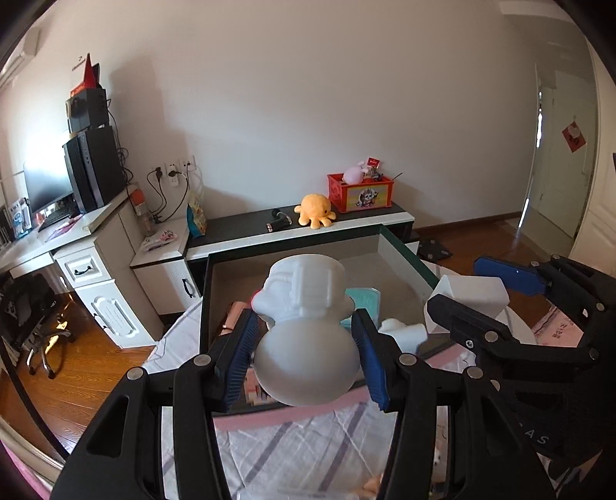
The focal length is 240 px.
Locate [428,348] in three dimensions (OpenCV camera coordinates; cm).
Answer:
(11.7, 8.9, 18.6)

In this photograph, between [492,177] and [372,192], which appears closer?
[372,192]

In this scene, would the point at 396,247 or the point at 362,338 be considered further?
the point at 396,247

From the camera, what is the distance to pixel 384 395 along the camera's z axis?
0.211 ft

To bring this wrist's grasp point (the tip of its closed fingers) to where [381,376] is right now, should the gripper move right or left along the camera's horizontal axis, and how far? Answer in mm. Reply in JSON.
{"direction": "right", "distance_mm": 28}

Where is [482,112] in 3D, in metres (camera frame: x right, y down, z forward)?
(1.529, -1.190, 1.298)

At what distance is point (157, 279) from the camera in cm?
97.6

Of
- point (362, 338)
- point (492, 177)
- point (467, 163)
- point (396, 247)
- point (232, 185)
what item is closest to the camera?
point (362, 338)

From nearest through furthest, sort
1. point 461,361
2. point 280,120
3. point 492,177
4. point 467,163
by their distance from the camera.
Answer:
point 461,361 → point 280,120 → point 467,163 → point 492,177

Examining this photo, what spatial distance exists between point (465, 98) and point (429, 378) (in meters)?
2.088

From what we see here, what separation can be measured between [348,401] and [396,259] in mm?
229

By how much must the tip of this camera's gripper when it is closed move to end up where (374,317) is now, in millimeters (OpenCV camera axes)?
(79, 36, 114)

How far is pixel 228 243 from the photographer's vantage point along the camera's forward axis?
1.061 metres

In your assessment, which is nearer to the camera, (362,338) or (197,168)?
(362,338)

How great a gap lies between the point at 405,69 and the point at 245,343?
5.513 feet

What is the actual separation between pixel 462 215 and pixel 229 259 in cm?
221.0

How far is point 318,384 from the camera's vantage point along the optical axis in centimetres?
7.5

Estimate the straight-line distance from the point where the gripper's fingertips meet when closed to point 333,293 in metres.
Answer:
0.043

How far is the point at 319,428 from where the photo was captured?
179mm

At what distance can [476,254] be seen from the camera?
1.535 m

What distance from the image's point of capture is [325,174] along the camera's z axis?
133.4 centimetres

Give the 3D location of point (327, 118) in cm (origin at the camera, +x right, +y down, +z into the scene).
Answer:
(13.5, -74.4, 115.8)

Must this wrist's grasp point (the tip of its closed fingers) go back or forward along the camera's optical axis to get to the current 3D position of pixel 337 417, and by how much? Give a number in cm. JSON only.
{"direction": "forward", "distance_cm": 5.8}

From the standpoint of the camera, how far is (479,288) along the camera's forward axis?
11.0 cm

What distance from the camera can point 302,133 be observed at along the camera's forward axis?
1171 mm

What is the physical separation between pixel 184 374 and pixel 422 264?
296 mm

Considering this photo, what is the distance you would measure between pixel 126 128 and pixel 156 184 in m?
0.383
